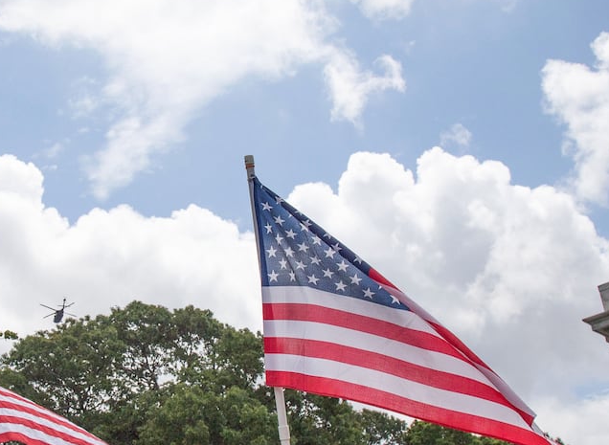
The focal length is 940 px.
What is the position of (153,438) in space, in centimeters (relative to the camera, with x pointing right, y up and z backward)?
(-595, -854, -3655)

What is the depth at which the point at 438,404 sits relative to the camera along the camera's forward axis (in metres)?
7.20

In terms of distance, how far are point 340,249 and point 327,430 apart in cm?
3206

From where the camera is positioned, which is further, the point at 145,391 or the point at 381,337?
the point at 145,391

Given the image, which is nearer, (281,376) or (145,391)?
(281,376)

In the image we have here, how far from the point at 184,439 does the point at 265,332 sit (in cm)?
2959

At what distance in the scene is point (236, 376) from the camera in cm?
4067

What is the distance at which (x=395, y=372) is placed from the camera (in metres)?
7.47

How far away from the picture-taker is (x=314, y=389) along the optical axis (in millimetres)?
7155

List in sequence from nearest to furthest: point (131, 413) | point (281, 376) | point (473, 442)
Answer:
point (281, 376)
point (131, 413)
point (473, 442)

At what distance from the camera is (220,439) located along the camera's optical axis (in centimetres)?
3726

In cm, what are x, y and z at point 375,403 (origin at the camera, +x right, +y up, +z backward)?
(53, -136, -704)

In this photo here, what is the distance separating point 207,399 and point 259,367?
5007 millimetres

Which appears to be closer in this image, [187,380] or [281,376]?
[281,376]

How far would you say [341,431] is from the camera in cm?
3885

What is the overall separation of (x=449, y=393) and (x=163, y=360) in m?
37.9

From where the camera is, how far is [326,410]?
3920 centimetres

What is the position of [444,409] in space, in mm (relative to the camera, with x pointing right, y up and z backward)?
(1064, -1426, -7173)

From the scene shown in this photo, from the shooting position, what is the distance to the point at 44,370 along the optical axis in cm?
4147

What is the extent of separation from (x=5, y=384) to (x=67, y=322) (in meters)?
4.56

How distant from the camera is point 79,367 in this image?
41.6m

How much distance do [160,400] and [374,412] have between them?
13.8m

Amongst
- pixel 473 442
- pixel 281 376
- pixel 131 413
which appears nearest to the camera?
pixel 281 376
